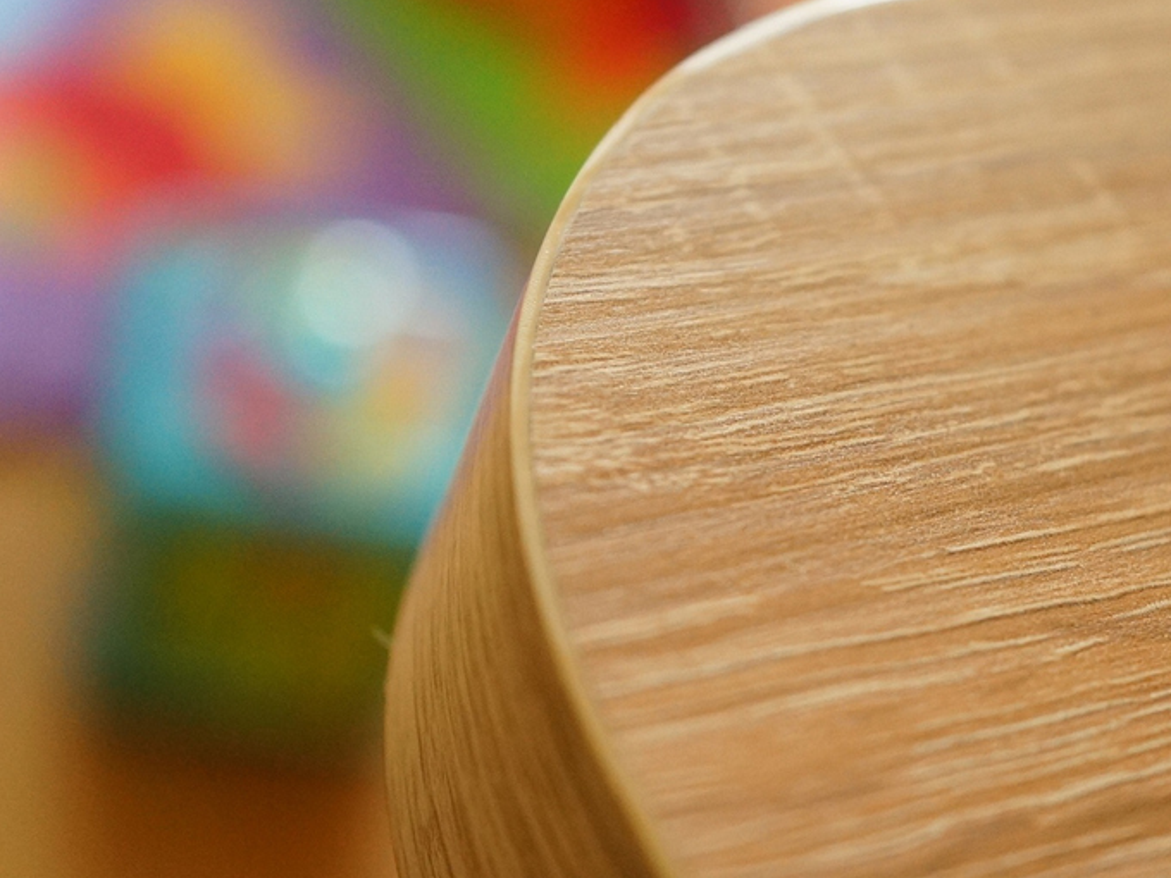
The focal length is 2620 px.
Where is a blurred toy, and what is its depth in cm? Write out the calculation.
Position in the image: (285, 462)
Opposite edges: (198, 730), (362, 219)
Apparent size = sqrt((362 - 198)**2 + (730 - 219)**2) = 537 px
True size ~ 18.0 cm
Distance from the camera = focal length * true size / apparent size = 2620 * 18.0 / 537 = 87.8 cm
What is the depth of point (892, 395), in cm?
45.6
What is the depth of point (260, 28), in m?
1.116
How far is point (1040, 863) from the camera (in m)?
0.425
